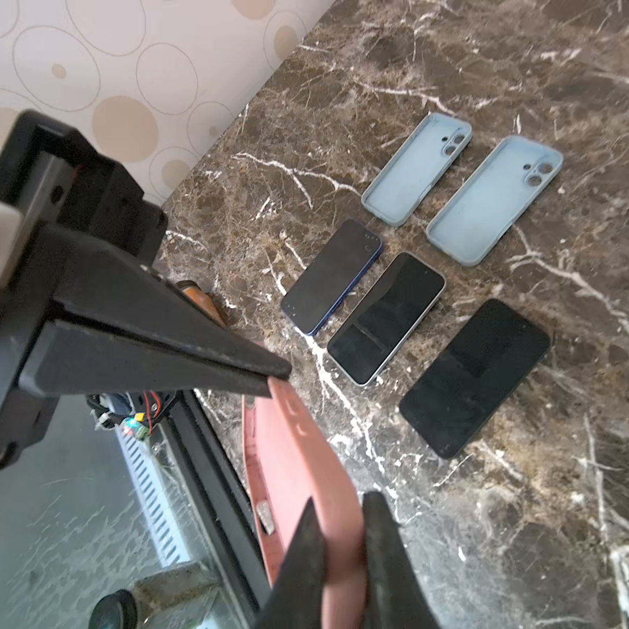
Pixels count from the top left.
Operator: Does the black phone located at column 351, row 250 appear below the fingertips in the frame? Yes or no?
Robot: No.
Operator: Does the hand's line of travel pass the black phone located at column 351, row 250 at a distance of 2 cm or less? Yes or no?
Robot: No
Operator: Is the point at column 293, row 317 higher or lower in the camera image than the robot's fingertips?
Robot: In the camera image, the point at column 293, row 317 appears higher than the robot's fingertips.
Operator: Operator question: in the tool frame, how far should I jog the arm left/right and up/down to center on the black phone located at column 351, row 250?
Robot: Go 1.2 cm to the right and 5.0 cm down.
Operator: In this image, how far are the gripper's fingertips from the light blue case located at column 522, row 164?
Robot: 41.9 cm.
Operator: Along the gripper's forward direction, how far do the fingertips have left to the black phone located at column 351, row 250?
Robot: Around 37.2 cm to go.
